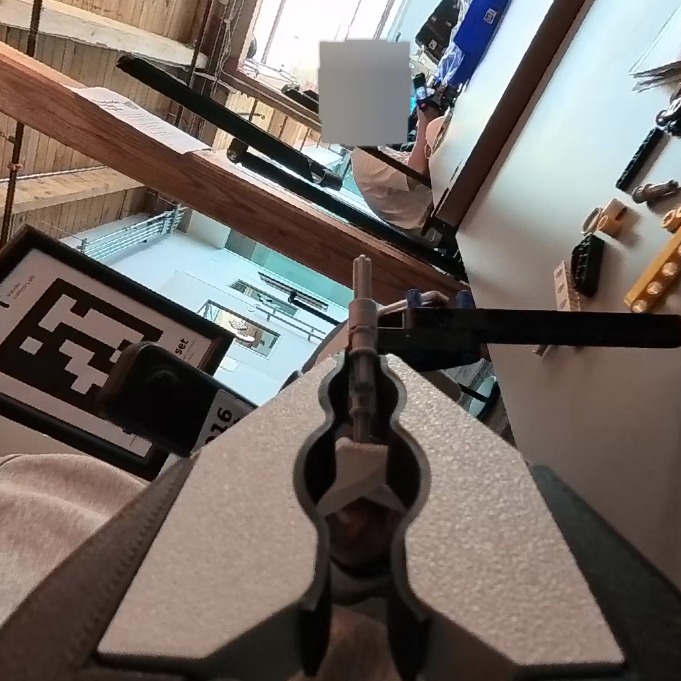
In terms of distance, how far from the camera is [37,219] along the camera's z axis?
15.661ft

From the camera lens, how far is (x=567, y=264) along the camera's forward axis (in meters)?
0.306

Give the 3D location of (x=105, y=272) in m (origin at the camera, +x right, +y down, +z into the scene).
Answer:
(-0.323, -0.088, 0.778)

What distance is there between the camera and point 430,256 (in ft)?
3.111

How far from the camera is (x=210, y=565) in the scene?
0.073 metres

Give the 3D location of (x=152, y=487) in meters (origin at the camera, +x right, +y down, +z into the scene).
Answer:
(-0.031, 0.025, 0.088)

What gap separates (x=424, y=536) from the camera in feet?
0.251

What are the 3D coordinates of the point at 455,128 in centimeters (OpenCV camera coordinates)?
(29.4, -53.0, 144.5)

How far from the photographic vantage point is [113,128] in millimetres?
1950

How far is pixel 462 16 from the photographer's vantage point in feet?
6.103

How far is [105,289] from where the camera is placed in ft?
2.520

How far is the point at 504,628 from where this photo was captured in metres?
0.063
